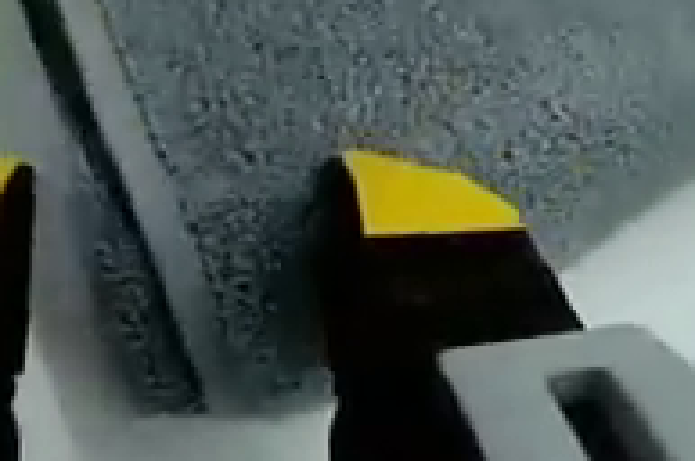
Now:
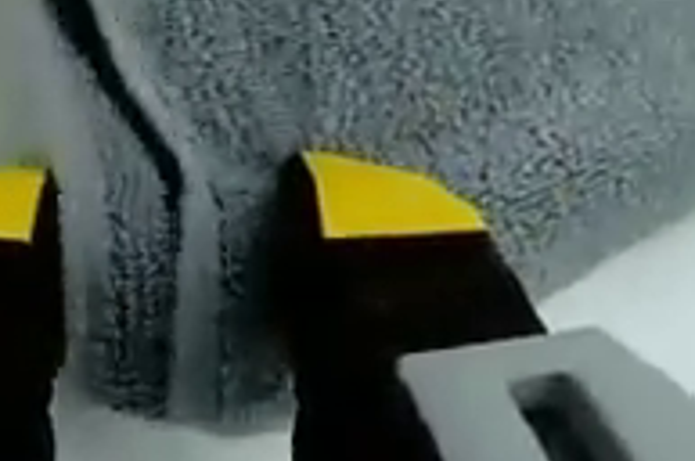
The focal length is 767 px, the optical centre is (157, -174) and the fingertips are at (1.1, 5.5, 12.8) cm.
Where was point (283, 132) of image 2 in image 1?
[303, 128]
